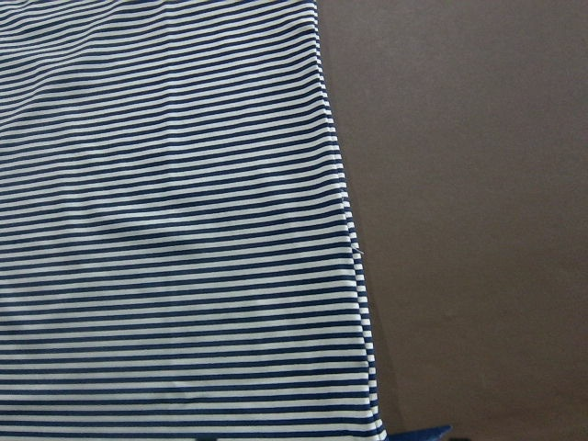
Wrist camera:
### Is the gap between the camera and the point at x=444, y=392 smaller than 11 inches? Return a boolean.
true

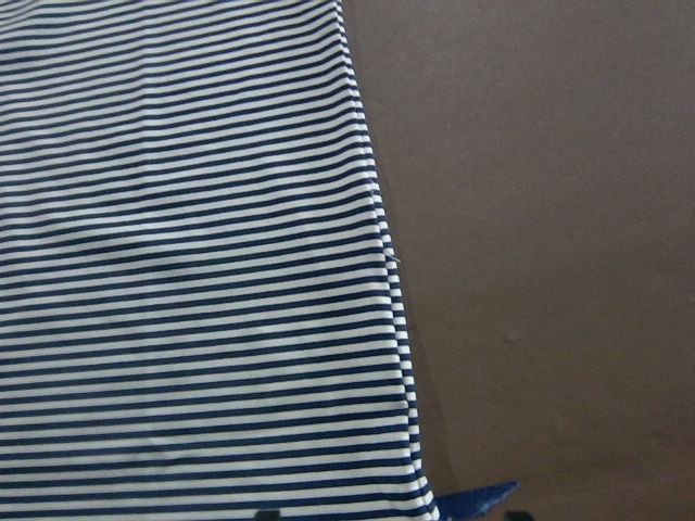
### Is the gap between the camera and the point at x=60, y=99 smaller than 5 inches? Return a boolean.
false

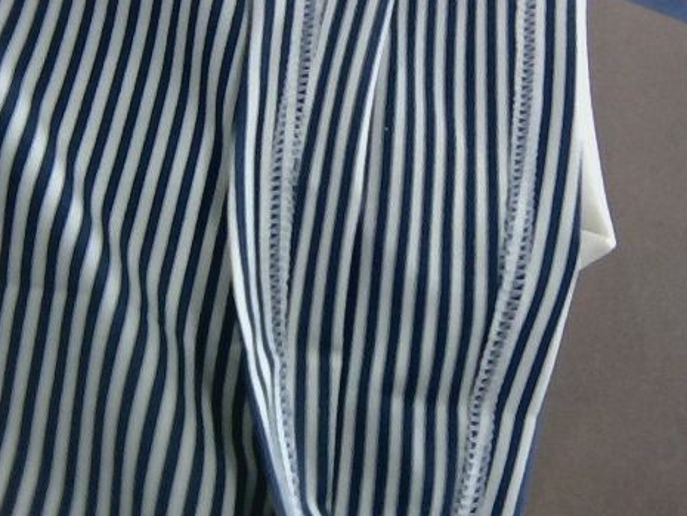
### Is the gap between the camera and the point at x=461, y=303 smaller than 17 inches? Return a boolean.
true

